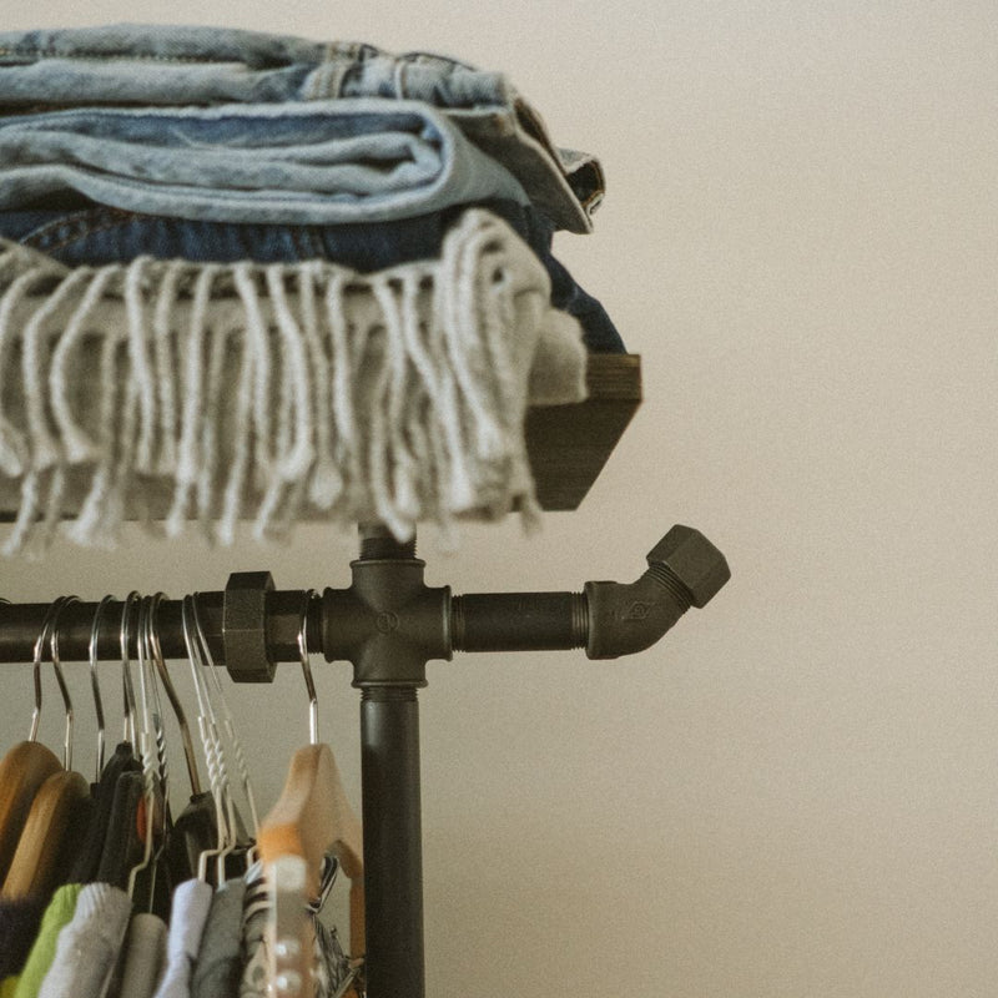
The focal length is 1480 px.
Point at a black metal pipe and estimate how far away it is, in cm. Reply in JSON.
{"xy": [519, 621], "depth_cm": 71.3}
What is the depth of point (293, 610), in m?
0.71
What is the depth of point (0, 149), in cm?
57.0
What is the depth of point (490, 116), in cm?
57.2
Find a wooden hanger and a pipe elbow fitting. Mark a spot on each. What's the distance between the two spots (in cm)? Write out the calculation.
Wooden hanger: at (317, 828), depth ~ 63.7 cm
Pipe elbow fitting: at (654, 594), depth ~ 71.9 cm
Offset across the image ~ 18.1 cm
Depth offset = 71.9 - 63.7 = 8.2 cm
Distance = sqrt(offset across the image**2 + depth offset**2) = sqrt(18.1**2 + 8.2**2) = 19.9 cm
